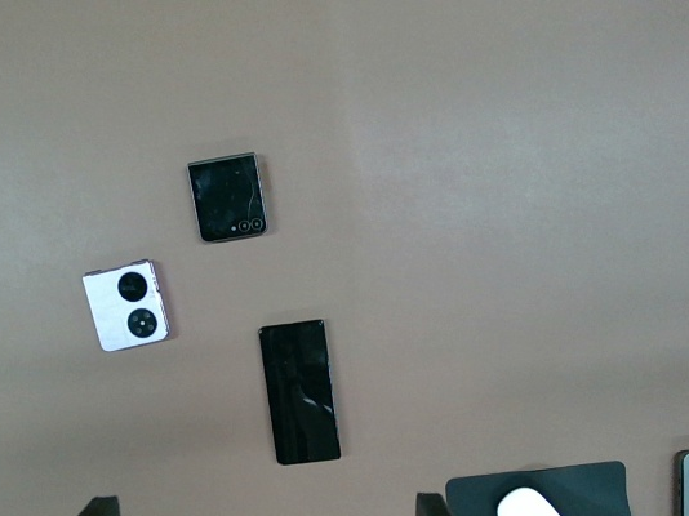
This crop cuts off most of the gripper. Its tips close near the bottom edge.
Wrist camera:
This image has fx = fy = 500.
Along the direction of approach, how far does the black flip phone at (x=293, y=348) lie ahead of the tips? Give it in cm. Number only. -> 38.4
